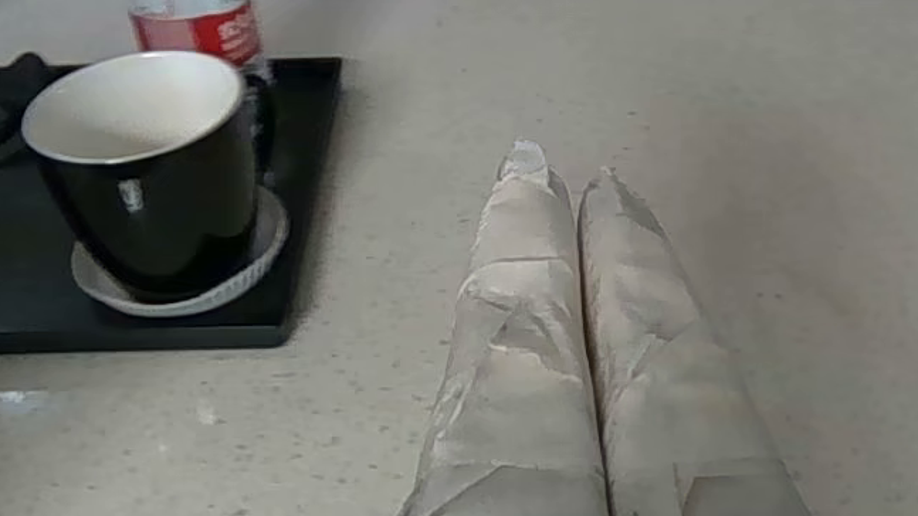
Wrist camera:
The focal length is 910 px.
1. How far should the jaws open to grab the black cup at pixel column 134, row 122 (centimeters)? Digits only.
8.7
2. Estimate depth: the white saucer at pixel column 102, row 289. Give it in centimeters. Digits only.
42.5
3. Not the pixel distance, the real one: how far is the black cup at pixel column 134, row 122 from the white saucer at pixel column 102, row 289 (centimeters)? Digits only.
7.9
